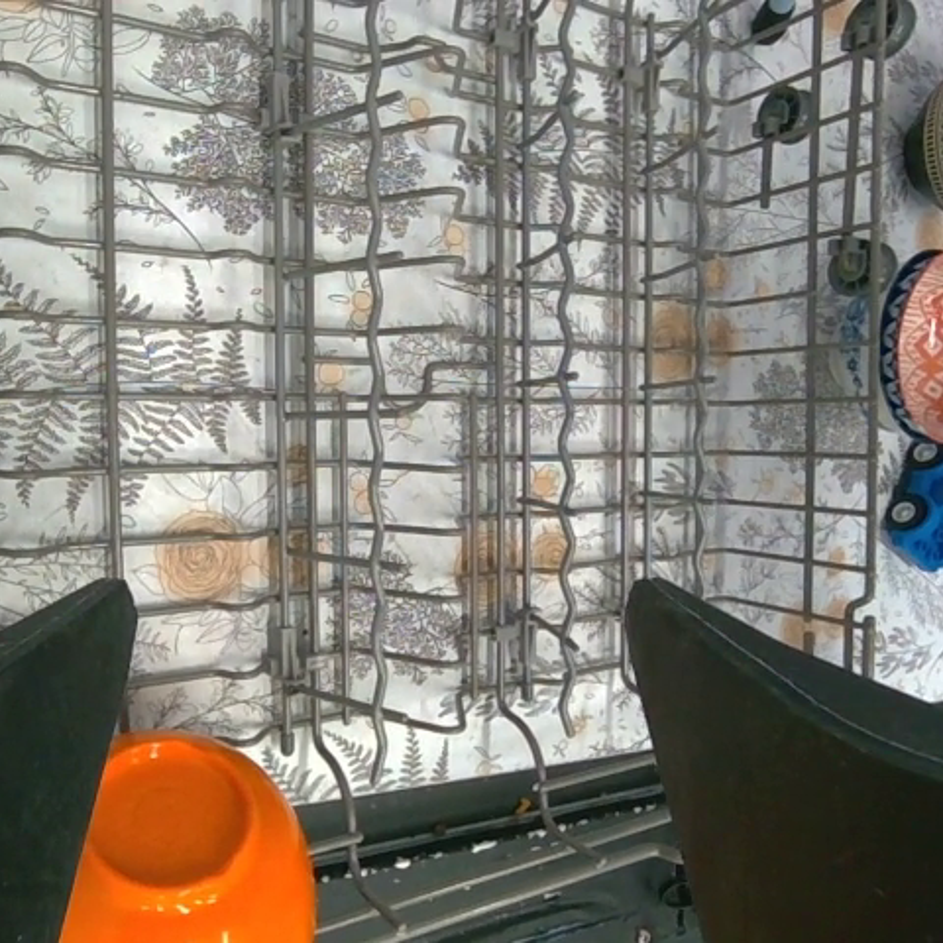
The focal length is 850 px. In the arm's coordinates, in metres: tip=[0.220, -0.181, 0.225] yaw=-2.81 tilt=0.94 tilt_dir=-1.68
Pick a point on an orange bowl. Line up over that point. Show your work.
Orange bowl: pixel (193, 873)
Where the gripper would land: (117, 503)
Error right in the picture ~ -0.002 m
Error up in the picture ~ -0.103 m
Picture right, in the arm's axes = (cos(yaw), sin(yaw)) = (cos(-2.81), sin(-2.81)) = (-0.946, -0.326)
Picture up, in the arm's axes = (-sin(yaw), cos(yaw)) = (0.326, -0.946)
Move = error right * picture right + error up * picture up = -0.002 * (-0.946, -0.326) + (-0.103) * (0.326, -0.946) = (-0.032, 0.098) m
New position = tip + move = (0.220, -0.181) + (-0.032, 0.098) = (0.188, -0.083) m
Length of the move = sqrt((-0.032)**2 + 0.098**2) = 0.103 m
Lined up before moving (within 0.02 m)? 0.103 >= 0.02, so no
